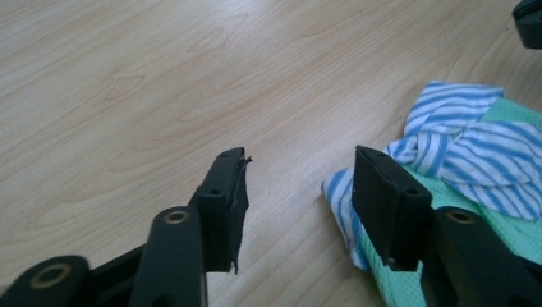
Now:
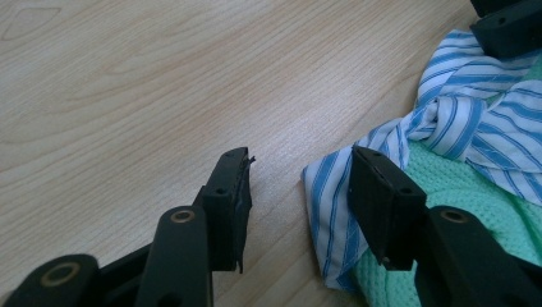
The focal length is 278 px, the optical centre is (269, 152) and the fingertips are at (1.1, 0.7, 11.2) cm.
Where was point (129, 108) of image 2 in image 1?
[194, 145]
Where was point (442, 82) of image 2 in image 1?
[422, 121]
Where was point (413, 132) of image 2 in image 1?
[400, 155]
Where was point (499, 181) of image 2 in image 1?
[466, 192]
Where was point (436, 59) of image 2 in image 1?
[418, 104]
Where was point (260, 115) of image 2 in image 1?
[289, 149]
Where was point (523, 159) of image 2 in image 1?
[480, 175]
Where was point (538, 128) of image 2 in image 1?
[489, 155]
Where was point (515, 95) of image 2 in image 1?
[471, 132]
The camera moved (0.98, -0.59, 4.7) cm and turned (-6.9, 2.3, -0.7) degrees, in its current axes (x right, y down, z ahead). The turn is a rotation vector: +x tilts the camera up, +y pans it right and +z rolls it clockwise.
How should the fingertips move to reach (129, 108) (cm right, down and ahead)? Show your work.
Same point in image 1: (194, 145)
Lens distortion: small
Without the rotation = (194, 145) rotated by (6.9, -2.3, 0.7) degrees = (181, 110)
Parallax in x = 181 - 129 = 52 px
Pixels from centre = 181 - 269 = -88 px
Depth = (focal length * move right - pixels from centre * move ahead) / parallax = (278 * 0.98 - (-88) * 4.7) / 52 = (272.44 - (-413.6)) / 52 = 686.04 / 52 = 13.2 cm
Right of the camera = (x - centre x) * depth / focal length = (129 - 269) * 13.2 / 278 = -6.6 cm
Down from the camera = (y - centre y) * depth / focal length = (108 - 152) * 13.2 / 278 = -2.1 cm
From the fingertips = (right, down, depth) - fingertips = (-6.6, -2.1, 13.2) - (1.1, 0.7, 11.2) = (-7.7, -2.8, 2.0) cm
Would closing now pinch that exact spot? no
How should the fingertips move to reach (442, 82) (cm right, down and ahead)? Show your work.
Same point in image 1: (422, 121)
Lens distortion: small
Without the rotation = (422, 121) rotated by (6.9, -2.3, 0.7) degrees = (411, 89)
Parallax in x = 411 - 442 = -31 px
Pixels from centre = 411 - 269 = 142 px
Depth = (focal length * move right - pixels from centre * move ahead) / parallax = (278 * 0.98 - 142 * 4.7) / (-31) = (272.44 - 667.4) / (-31) = -394.96 / (-31) = 12.7 cm
Right of the camera = (x - centre x) * depth / focal length = (442 - 269) * 12.7 / 278 = 7.9 cm
Down from the camera = (y - centre y) * depth / focal length = (82 - 152) * 12.7 / 278 = -3.2 cm
From the fingertips = (right, down, depth) - fingertips = (7.9, -3.2, 12.7) - (1.1, 0.7, 11.2) = (6.8, -3.9, 1.5) cm
Would closing now pinch that exact spot? no
